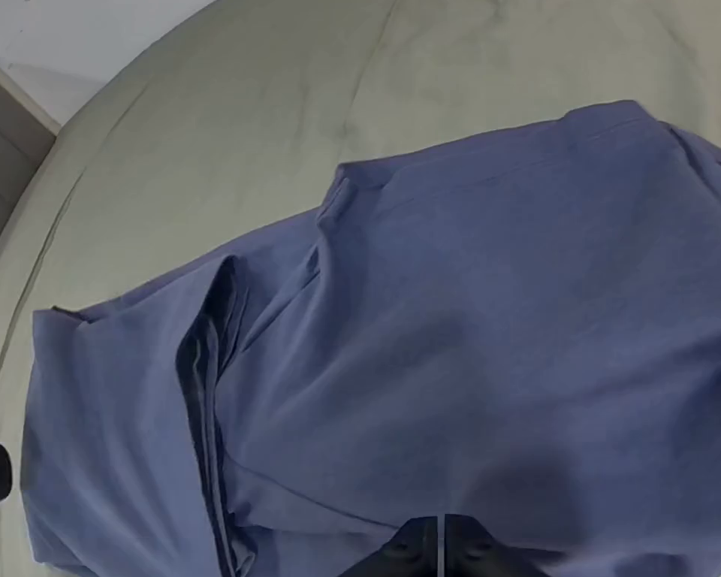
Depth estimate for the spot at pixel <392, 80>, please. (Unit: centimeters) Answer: About 28.3 cm
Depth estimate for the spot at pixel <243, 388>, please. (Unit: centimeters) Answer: About 19.0 cm
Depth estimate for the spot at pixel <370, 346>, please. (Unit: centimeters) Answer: About 16.3 cm
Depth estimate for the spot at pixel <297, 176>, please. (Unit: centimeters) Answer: About 26.7 cm
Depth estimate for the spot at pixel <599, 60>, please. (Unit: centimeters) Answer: About 21.5 cm
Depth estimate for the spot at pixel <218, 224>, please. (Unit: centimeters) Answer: About 28.2 cm
